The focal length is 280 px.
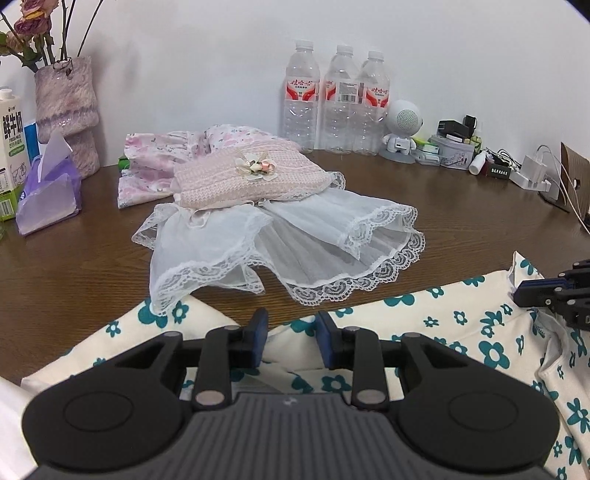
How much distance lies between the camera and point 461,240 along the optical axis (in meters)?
0.276

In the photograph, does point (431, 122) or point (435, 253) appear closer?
point (435, 253)

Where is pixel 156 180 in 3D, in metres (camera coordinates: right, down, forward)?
(-0.171, -0.088, 0.319)

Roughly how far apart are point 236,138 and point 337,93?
22.3cm

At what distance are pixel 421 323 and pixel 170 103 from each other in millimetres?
535

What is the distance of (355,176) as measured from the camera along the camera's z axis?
41.6 cm

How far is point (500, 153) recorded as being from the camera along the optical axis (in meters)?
0.567

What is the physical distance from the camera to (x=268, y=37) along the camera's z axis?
1.325ft

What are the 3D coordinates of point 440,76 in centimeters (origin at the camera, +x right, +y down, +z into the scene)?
(35.0, -39.9, 47.9)

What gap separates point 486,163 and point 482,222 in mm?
343

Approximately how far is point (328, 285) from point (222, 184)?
14.3cm

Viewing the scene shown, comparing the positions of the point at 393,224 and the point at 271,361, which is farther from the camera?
the point at 393,224

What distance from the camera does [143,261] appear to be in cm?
22.1

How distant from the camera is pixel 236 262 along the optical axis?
16.5 cm

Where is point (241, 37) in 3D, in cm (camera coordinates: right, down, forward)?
(-8.8, -38.8, 39.7)

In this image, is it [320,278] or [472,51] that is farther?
[472,51]

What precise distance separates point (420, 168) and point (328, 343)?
0.502 m

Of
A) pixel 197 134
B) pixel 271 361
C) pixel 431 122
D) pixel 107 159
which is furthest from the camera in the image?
pixel 431 122

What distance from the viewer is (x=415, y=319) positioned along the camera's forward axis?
17.3cm

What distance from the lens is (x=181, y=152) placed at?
13.49 inches

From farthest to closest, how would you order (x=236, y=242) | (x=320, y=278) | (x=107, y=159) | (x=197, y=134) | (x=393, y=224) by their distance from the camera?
(x=107, y=159)
(x=197, y=134)
(x=393, y=224)
(x=320, y=278)
(x=236, y=242)

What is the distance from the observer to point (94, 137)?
438 mm

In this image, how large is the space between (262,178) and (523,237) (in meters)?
0.377
